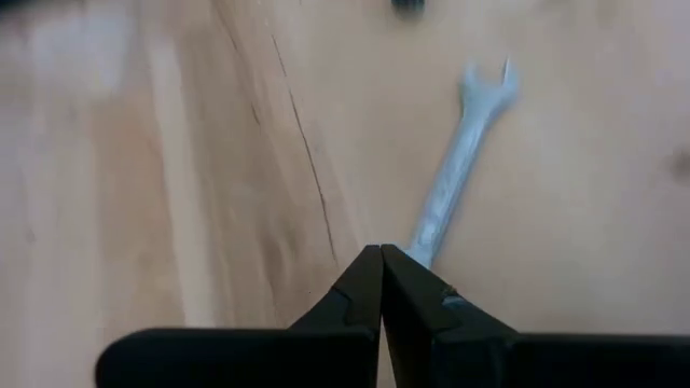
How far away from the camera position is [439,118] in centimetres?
16.1

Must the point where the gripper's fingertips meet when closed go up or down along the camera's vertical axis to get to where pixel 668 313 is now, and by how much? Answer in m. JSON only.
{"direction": "down", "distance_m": 0.023}

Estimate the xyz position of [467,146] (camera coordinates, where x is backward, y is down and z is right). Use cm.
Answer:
(-15.3, -2.2, 5.3)

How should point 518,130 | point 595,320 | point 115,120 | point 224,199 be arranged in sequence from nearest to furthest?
point 595,320 < point 518,130 < point 224,199 < point 115,120

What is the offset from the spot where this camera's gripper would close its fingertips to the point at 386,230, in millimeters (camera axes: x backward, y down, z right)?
(-43, -4, 6)

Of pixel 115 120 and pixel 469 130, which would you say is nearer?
pixel 469 130

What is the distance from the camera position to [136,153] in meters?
0.20

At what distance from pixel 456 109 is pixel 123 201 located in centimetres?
18.0

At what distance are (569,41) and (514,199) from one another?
8.0cm

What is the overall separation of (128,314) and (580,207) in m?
0.21

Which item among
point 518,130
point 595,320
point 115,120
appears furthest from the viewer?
point 115,120

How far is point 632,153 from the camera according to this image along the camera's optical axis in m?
0.14

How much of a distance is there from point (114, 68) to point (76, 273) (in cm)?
12.7

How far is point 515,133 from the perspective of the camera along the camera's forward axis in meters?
0.15

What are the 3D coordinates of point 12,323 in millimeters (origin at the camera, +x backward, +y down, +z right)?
(-181, 67, -176)

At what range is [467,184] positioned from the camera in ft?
0.49

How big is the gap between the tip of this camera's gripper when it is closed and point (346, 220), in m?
0.05

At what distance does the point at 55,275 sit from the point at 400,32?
223 mm

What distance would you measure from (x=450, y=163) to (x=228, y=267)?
0.11m

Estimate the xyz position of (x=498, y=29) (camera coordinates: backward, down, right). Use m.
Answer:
(-0.167, -0.081, 0.073)

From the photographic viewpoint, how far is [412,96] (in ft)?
0.55

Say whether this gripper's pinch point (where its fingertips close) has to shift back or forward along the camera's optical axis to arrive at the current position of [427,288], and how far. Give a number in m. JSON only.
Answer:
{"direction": "back", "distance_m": 0.036}

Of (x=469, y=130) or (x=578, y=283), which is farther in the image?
(x=469, y=130)

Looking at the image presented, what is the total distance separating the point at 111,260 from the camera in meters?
0.18

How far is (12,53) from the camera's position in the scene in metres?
0.25

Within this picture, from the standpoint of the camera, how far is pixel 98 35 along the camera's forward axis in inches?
9.11

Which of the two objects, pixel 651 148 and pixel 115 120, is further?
pixel 115 120
